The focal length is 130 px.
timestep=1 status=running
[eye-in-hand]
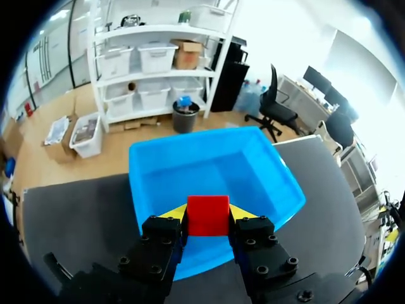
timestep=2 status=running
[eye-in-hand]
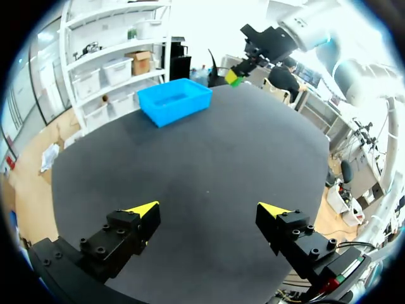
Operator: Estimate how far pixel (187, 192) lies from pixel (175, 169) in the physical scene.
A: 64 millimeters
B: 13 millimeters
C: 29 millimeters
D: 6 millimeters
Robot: A: 64 millimeters
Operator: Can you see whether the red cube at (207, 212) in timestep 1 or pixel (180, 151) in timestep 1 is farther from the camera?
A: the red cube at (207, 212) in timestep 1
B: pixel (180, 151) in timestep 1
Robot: B: pixel (180, 151) in timestep 1
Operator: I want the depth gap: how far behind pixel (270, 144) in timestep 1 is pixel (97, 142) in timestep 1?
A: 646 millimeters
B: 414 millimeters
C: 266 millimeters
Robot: A: 646 millimeters
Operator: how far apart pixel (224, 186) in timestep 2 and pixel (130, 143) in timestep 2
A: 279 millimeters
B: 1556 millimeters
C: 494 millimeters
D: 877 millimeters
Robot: A: 279 millimeters
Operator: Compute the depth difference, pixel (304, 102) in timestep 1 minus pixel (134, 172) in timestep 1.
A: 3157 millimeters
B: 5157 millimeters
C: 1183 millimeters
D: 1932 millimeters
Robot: D: 1932 millimeters
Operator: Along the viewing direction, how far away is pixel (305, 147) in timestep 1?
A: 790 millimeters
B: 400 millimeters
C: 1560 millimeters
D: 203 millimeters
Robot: B: 400 millimeters
